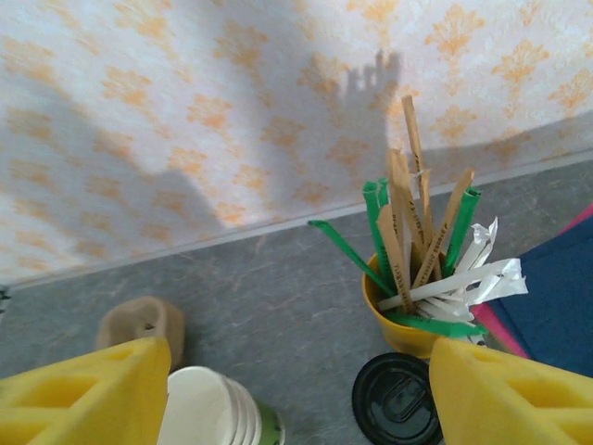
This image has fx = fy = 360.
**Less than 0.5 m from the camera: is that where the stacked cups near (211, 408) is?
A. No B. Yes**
B.

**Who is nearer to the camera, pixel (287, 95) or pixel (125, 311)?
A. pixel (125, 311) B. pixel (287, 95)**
B.

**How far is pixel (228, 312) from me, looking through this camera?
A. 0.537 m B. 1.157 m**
A.

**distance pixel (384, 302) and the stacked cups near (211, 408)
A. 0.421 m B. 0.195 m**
B.

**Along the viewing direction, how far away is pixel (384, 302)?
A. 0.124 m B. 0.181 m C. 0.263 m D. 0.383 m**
D.

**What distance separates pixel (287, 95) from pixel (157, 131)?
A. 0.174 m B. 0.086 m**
A.

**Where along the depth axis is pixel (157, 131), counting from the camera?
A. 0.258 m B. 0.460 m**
B.

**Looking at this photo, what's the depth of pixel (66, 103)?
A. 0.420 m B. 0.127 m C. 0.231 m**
A.

